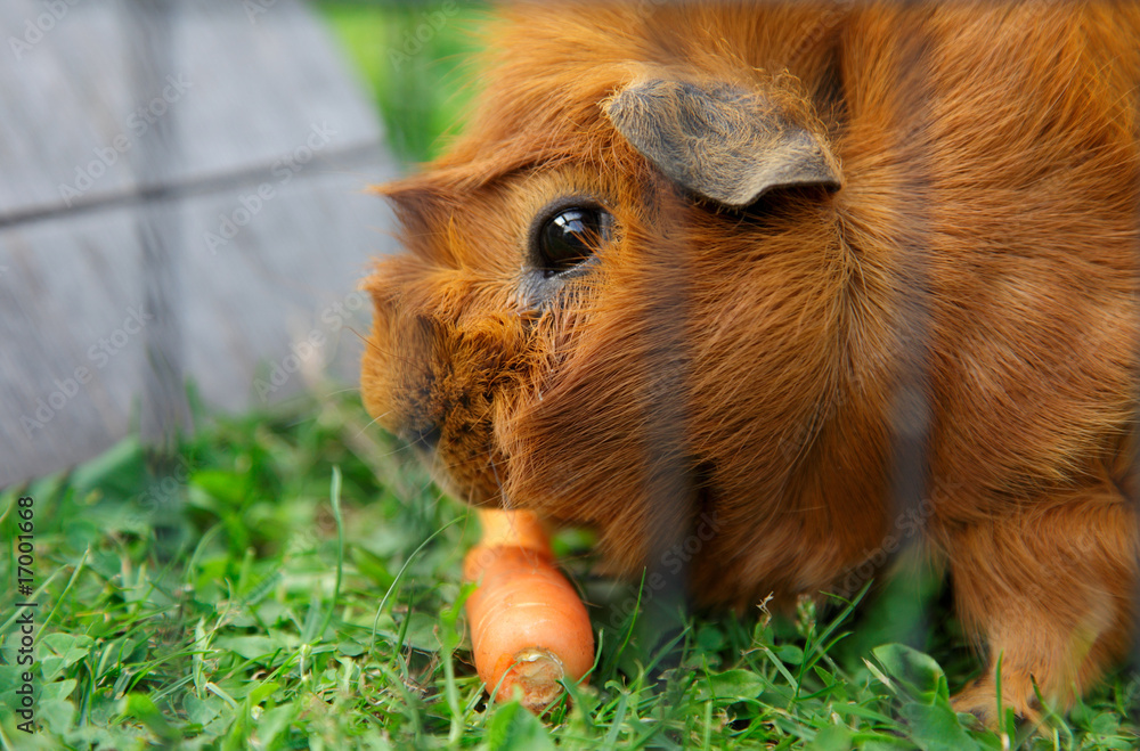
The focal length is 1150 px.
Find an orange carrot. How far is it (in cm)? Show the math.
Location: (524, 612)
Opposite edges: (497, 509), (545, 705)
Size in the image = √((545 − 497)² + (705 − 509)²) = 202 px
Real size ≈ 3.6 cm
Depth = focal length × real size ÷ size in the image = 1150 × 3.6 ÷ 202 = 20.5 cm
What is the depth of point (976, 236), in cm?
19.6
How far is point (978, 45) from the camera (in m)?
0.201
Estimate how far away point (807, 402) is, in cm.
19.7
